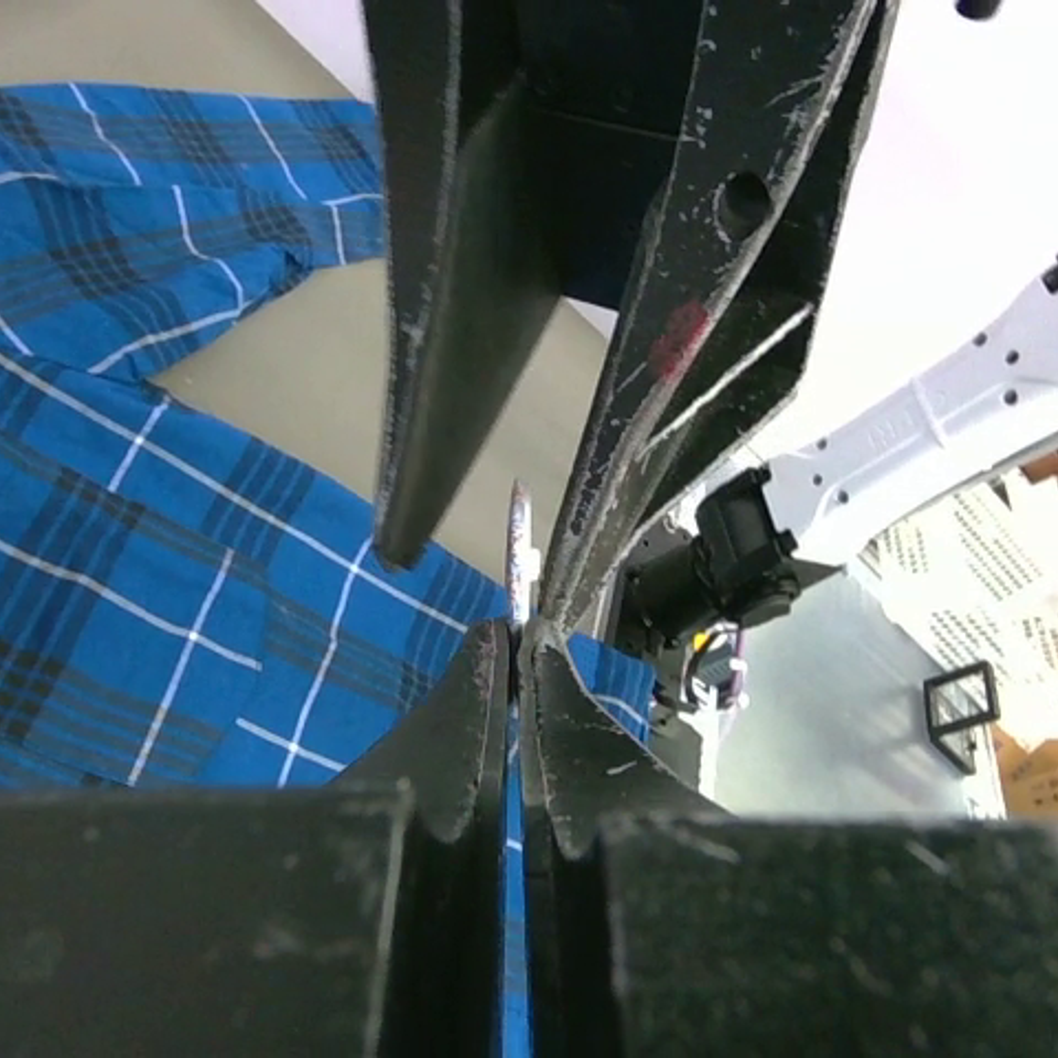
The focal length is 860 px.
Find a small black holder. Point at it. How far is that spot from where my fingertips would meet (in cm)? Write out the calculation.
Where the fingertips would meet: at (514, 641), depth ≈ 14.9 cm
Small black holder: at (962, 699), depth ≈ 90.4 cm
Forward = object depth - fingertip depth = 90.4 - 14.9 = 75.5 cm
Right of the fingertips ≈ 47.8 cm
Down from the fingertips ≈ 16.0 cm
Total distance = sqrt(forward^2 + right^2 + down^2) = sqrt(75.5^2 + 47.8^2 + 16.0^2) = 90.8 cm
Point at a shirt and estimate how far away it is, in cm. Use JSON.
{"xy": [69, 583], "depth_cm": 36.5}
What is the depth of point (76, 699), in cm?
34.9
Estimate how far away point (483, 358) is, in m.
0.171
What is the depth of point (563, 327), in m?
0.754
